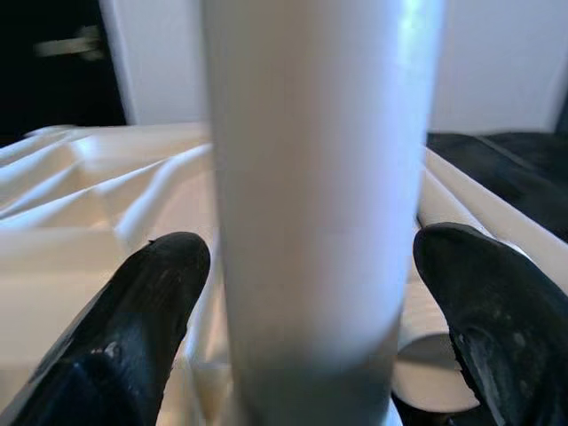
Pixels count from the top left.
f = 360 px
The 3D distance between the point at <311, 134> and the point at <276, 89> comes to 0.010m.
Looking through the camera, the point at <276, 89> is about 0.062m away.
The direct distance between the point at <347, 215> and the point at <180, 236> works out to 0.042m.
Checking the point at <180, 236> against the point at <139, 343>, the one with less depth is the point at <139, 343>.
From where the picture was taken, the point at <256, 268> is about 0.080m away.
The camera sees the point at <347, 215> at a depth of 0.070m.
